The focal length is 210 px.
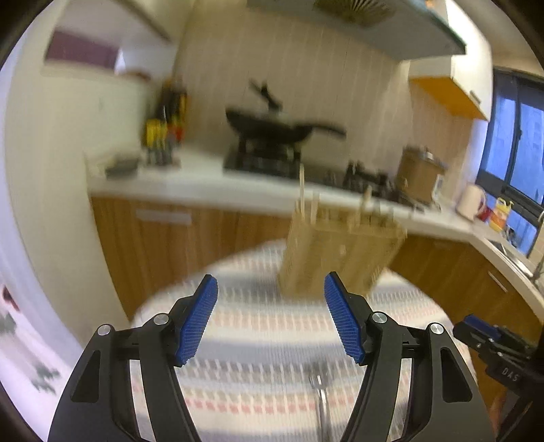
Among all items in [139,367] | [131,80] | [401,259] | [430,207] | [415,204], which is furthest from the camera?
[430,207]

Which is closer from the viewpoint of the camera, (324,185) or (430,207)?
(324,185)

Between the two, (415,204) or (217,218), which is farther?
(415,204)

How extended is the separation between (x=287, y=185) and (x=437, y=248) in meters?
0.68

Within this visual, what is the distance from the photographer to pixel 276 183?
1.618 ft

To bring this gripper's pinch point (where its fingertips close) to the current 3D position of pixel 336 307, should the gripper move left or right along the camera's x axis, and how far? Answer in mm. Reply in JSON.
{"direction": "right", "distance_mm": 33}

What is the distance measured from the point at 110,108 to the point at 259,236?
54.3 centimetres

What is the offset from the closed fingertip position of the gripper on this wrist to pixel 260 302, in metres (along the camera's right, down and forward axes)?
(-0.017, 0.084, 0.178)

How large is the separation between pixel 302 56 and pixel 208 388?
1156 mm

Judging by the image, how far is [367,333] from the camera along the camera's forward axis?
0.228 ft

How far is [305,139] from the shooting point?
2.092 ft

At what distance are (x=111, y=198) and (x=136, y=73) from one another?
1.767 ft

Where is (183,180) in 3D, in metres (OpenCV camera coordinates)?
(-0.183, -0.095, 0.399)

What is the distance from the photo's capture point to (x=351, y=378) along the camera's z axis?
8.21 inches

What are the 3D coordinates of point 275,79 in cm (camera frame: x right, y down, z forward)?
(1.7, -67.5, 79.2)

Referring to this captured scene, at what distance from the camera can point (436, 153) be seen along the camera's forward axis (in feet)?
3.46

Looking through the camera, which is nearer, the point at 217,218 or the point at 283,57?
the point at 217,218

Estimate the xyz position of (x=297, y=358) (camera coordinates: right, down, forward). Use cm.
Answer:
(3.4, 17.3, 23.2)

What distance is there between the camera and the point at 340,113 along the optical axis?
90.4 cm

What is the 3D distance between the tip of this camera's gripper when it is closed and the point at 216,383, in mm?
168

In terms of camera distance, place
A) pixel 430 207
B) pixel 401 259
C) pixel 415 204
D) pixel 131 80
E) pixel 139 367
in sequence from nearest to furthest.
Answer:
pixel 139 367
pixel 131 80
pixel 401 259
pixel 415 204
pixel 430 207

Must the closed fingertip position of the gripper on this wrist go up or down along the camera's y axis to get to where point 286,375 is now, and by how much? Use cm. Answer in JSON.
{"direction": "down", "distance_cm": 14.8}

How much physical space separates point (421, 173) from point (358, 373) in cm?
92.2

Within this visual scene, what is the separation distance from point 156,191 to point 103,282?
359mm

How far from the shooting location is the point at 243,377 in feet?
0.65

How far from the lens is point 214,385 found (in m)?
0.18

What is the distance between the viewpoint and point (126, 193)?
389 mm
